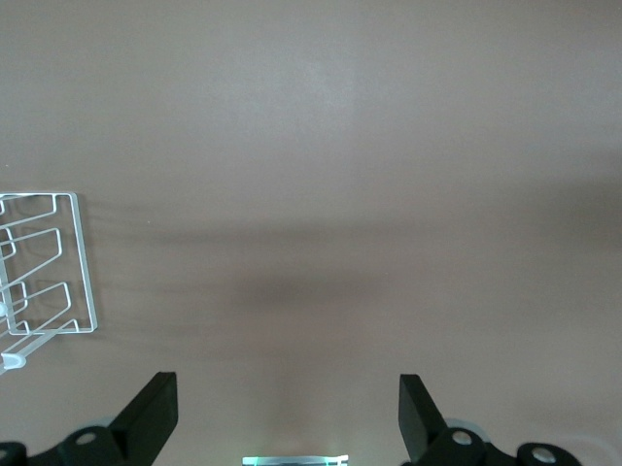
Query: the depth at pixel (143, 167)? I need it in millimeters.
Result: 558 millimeters, roughly.
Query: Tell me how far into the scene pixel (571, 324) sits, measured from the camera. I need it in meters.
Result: The camera is 0.646 meters from pixel (571, 324).
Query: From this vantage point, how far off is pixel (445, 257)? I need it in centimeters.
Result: I'd estimate 60.8 centimeters.
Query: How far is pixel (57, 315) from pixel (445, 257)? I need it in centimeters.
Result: Somewhere around 63.7 centimeters.
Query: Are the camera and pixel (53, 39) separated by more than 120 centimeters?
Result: no
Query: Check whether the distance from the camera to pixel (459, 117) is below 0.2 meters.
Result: no
